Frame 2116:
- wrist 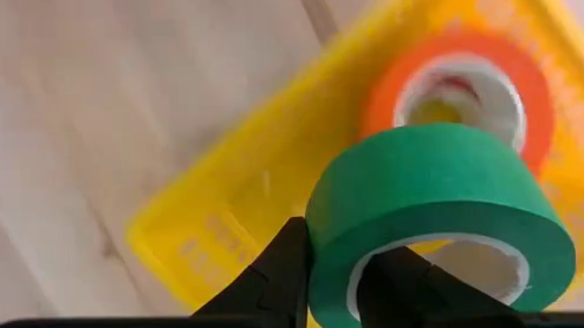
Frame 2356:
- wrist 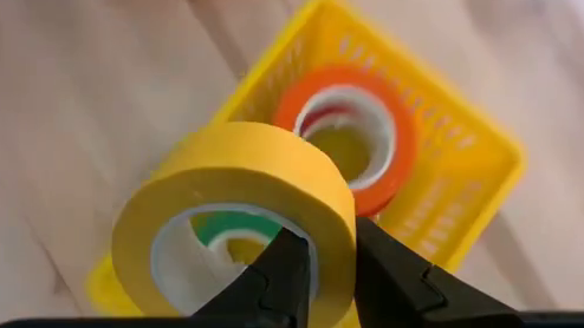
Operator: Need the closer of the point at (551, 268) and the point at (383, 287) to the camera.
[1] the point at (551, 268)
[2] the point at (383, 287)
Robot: [2]
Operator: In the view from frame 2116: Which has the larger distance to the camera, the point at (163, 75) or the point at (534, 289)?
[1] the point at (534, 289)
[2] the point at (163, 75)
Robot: [2]
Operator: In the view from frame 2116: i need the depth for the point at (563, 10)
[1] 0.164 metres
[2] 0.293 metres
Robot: [1]
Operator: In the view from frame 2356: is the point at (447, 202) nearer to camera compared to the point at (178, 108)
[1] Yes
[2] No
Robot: [1]
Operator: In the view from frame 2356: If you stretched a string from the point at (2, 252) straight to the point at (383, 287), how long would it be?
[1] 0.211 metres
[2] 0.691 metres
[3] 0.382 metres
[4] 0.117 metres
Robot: [1]
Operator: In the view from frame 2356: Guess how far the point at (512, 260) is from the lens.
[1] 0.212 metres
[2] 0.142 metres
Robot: [1]
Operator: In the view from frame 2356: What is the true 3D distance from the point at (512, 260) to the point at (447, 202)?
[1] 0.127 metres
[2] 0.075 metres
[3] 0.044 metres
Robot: [2]
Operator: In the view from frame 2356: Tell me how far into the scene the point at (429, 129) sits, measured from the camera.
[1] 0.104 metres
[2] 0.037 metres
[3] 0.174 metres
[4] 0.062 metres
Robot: [3]
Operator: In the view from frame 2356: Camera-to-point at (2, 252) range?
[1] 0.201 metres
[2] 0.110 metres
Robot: [1]
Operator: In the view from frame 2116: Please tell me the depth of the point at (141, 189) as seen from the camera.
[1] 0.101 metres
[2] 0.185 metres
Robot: [2]
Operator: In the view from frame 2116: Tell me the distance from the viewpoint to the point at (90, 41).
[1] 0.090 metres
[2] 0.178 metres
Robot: [2]
